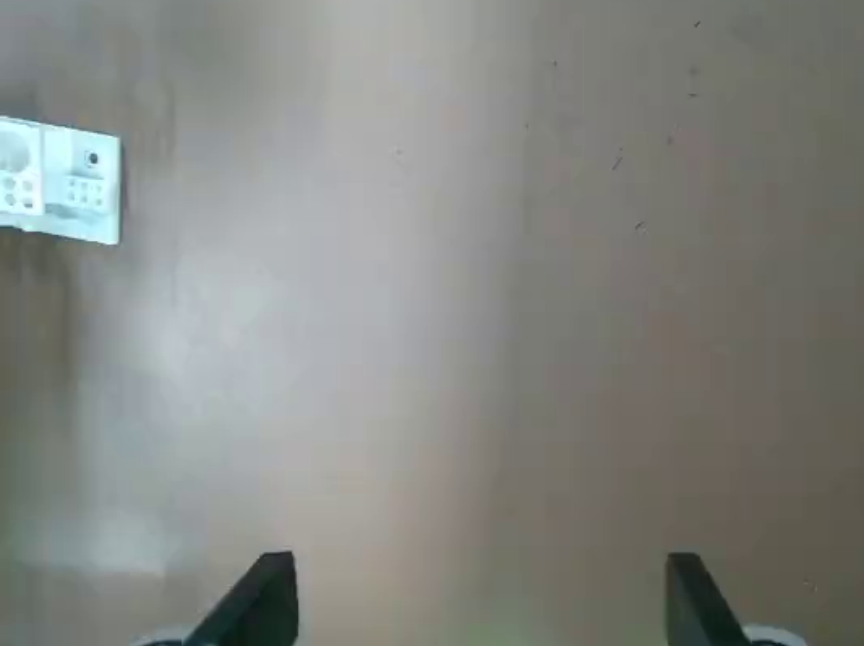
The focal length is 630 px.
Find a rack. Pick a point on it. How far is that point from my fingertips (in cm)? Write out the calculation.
Where the fingertips would meet: at (486, 560), depth ≈ 15.6 cm
Rack: at (60, 182), depth ≈ 56.1 cm
Ahead = object depth − fingertip depth = 56.1 − 15.6 = 40.5 cm
Right of the fingertips ≈ -40.6 cm
Down from the fingertips ≈ -19.8 cm
Total distance = √(ahead² + right² + down²) = √(40.5² + (-40.6)² + (-19.8)²) = 60.7 cm
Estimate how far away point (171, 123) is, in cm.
56.0
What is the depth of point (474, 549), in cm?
64.0
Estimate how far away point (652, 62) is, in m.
0.526
